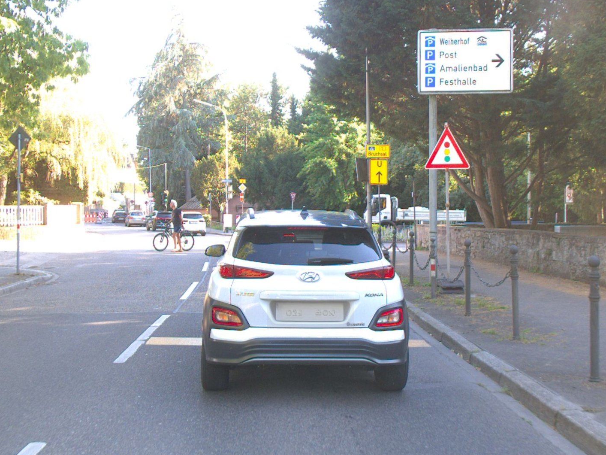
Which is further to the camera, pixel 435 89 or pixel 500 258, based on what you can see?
pixel 500 258

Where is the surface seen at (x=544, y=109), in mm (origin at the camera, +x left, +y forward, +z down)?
(-6359, 18348, -2968)

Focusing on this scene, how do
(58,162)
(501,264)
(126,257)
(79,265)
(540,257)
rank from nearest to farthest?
(540,257) < (501,264) < (79,265) < (126,257) < (58,162)

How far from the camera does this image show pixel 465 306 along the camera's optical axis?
35.6 ft

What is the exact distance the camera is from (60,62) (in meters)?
18.2

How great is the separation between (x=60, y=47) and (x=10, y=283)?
6.39 m

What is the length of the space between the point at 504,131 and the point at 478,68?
8511 mm

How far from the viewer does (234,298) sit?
18.0 feet

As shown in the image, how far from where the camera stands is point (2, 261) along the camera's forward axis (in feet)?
68.2

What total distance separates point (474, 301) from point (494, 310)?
0.98 m

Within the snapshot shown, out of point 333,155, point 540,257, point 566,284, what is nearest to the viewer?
point 566,284

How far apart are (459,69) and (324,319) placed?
9.46 meters

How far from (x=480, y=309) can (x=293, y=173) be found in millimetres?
48948

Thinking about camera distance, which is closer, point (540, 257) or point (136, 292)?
point (136, 292)

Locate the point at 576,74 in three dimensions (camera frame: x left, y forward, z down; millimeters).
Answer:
(-5144, 13131, -2750)

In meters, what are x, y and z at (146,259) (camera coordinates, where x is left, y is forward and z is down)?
(4.93, 21.68, 0.97)

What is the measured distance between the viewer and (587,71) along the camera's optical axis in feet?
42.2

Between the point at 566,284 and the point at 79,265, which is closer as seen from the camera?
the point at 566,284

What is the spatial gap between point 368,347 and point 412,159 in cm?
4938

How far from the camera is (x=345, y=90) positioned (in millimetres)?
23649

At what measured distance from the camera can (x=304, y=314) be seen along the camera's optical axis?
17.8 feet

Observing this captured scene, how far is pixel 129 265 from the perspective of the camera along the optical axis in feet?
64.7

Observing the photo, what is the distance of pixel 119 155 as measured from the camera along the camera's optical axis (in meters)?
34.3
